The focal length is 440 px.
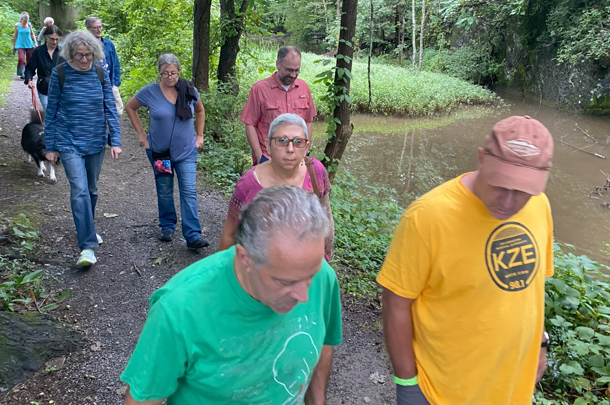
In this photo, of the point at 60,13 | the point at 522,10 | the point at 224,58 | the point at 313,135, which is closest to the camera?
the point at 224,58

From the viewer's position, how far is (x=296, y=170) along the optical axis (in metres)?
2.94

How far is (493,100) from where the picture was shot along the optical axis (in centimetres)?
2267

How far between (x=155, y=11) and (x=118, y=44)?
3.18m

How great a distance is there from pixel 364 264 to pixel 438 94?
1678 centimetres

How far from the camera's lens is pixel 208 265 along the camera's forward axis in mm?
1346

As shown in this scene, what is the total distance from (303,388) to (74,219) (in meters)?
3.54

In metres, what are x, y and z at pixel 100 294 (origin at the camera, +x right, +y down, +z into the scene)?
(-1.87, 0.84, 4.07)

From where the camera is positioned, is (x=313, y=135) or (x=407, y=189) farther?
(x=313, y=135)

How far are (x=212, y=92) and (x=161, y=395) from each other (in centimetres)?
840

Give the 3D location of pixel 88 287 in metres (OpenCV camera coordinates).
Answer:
(-2.02, 0.79, 4.14)

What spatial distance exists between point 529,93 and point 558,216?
15627mm

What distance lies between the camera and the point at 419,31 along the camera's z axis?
107 feet

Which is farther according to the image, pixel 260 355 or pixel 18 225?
pixel 18 225

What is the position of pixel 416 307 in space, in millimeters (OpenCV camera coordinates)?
(461, 435, 1842)

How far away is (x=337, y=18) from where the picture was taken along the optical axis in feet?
99.0

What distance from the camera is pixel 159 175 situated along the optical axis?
487 centimetres

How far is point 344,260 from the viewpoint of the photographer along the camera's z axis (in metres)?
5.20

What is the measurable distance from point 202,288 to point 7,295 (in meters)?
2.95

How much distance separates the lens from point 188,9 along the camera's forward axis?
490 inches

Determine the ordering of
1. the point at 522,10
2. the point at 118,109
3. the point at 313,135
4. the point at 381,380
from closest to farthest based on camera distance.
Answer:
the point at 381,380 < the point at 118,109 < the point at 313,135 < the point at 522,10

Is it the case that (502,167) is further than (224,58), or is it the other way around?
(224,58)

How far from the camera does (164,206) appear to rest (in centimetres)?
507
